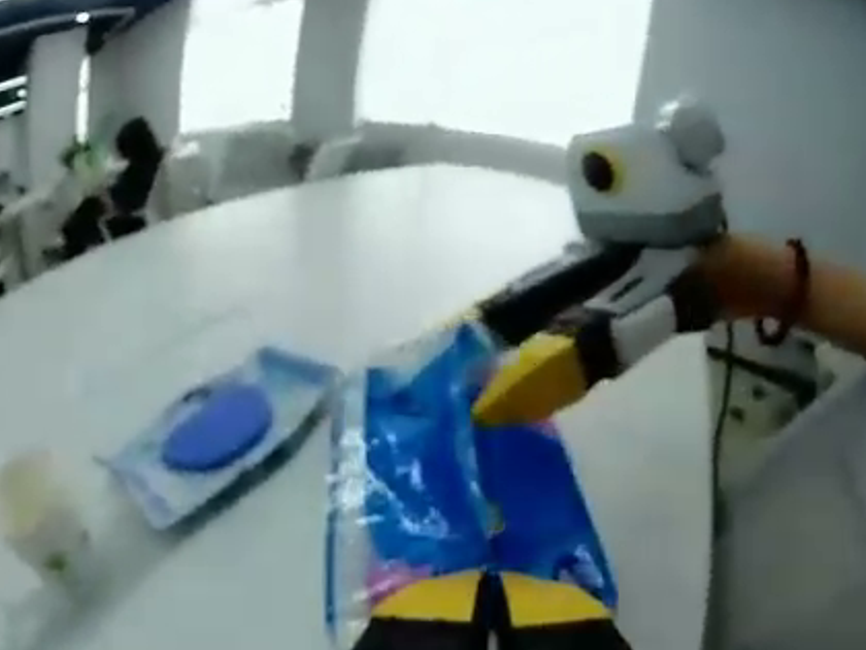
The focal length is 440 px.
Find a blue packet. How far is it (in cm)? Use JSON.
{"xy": [436, 496], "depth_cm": 15.1}
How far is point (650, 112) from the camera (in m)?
1.840
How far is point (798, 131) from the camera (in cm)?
155.7
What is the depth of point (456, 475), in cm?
15.5
